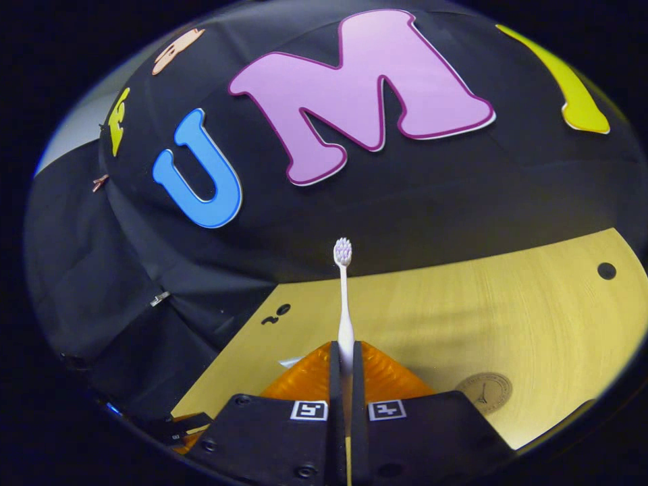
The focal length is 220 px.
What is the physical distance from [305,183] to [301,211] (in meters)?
0.081

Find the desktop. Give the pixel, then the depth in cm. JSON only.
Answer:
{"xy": [511, 310], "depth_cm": 25.3}

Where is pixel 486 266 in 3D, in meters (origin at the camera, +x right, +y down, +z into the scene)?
(0.350, 0.056, 0.374)

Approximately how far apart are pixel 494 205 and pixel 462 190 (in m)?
0.074

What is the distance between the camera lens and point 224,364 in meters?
0.497

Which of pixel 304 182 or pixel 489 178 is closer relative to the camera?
pixel 489 178

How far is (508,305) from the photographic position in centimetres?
26.6

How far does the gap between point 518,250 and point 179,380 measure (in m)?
1.346

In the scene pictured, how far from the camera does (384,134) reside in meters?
0.279

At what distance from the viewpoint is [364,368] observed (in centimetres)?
9.2

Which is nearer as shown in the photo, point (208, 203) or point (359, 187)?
point (359, 187)

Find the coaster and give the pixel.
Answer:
[484,392]

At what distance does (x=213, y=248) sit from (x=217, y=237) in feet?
0.304

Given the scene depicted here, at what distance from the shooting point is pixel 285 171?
373mm

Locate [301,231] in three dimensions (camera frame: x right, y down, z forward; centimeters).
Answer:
(-5.2, -2.9, 49.5)

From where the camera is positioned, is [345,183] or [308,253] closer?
[345,183]

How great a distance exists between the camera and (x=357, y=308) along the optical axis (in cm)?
49.5

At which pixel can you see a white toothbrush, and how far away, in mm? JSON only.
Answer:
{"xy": [344, 304], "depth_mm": 153}

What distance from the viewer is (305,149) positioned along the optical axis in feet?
1.089

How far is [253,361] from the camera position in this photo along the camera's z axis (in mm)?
471
